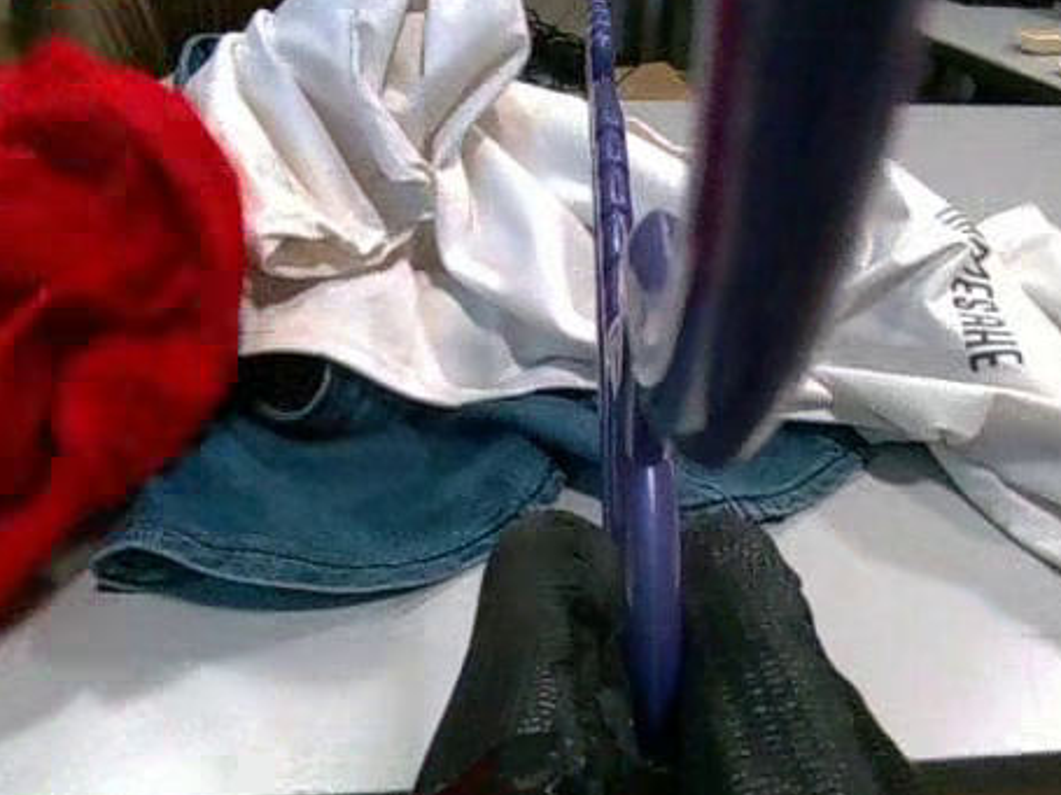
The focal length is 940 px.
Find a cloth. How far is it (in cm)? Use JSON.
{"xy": [336, 493], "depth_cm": 30.2}
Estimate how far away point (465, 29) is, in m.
0.323
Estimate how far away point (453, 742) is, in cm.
6.4
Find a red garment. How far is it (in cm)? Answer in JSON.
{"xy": [38, 259], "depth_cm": 24.4}
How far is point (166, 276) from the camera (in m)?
0.255
